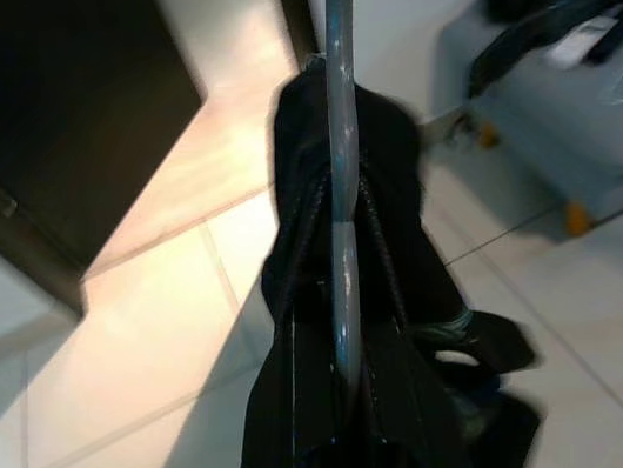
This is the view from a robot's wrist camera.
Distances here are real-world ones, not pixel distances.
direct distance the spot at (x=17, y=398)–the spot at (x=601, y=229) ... 129.7 cm
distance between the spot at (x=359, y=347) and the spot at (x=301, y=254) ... 2.0 cm
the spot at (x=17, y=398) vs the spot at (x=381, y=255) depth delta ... 96.4 cm
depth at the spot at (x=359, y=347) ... 7.5 cm
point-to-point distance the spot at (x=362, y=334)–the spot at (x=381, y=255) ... 1.7 cm
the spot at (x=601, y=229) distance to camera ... 95.6 cm
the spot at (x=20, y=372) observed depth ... 109.4 cm
